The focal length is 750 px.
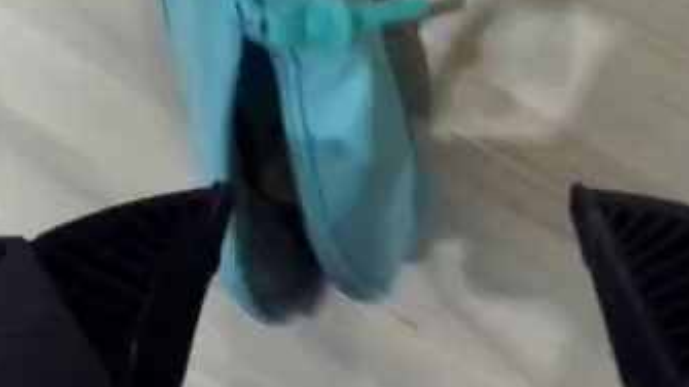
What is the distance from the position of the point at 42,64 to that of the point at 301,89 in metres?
0.181

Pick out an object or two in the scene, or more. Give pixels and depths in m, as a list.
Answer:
- bag (274, 5): 0.264 m

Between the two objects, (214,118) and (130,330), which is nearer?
(130,330)

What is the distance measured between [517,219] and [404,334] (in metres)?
0.081

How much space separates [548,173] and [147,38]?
0.204m

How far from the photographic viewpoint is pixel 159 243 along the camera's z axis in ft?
0.516

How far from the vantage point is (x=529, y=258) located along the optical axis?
1.130 feet

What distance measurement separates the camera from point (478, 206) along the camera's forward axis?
1.134 feet

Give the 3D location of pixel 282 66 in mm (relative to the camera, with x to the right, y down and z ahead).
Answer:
(-22, -47, 275)

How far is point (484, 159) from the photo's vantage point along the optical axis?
33.9 centimetres

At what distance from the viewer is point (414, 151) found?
346 millimetres

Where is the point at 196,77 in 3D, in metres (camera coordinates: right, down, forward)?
(-0.056, -0.044, 0.287)

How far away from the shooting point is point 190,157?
0.381 m

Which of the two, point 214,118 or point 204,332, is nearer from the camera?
point 214,118

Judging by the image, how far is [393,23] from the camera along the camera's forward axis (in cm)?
33.6

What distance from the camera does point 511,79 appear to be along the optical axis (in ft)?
1.074

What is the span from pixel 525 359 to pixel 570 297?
1.49 inches

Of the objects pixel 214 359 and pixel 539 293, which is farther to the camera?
pixel 214 359
